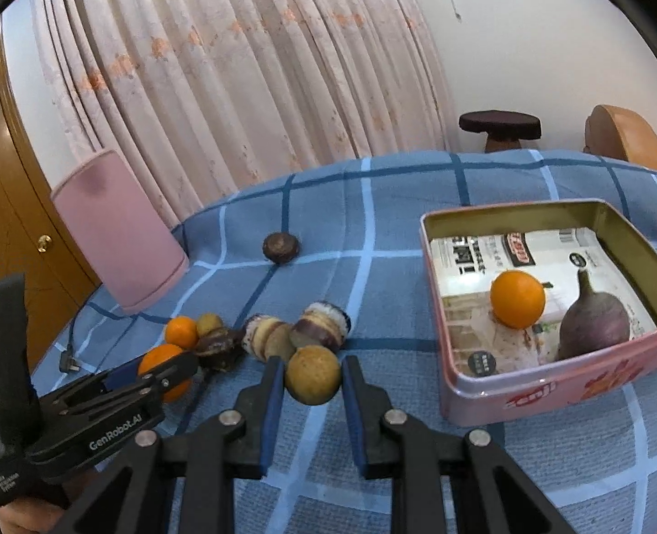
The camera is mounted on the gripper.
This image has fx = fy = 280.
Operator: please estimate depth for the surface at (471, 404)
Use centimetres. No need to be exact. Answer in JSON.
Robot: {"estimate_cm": 10}
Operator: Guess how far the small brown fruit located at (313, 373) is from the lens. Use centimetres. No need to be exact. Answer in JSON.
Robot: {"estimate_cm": 10}
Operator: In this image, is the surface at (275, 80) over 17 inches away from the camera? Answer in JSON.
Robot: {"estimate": true}
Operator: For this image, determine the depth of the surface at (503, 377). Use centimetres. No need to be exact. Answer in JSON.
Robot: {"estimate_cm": 9}
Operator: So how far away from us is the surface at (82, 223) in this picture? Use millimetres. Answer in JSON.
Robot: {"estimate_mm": 255}
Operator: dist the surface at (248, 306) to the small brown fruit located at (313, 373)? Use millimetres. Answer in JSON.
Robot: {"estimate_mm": 172}
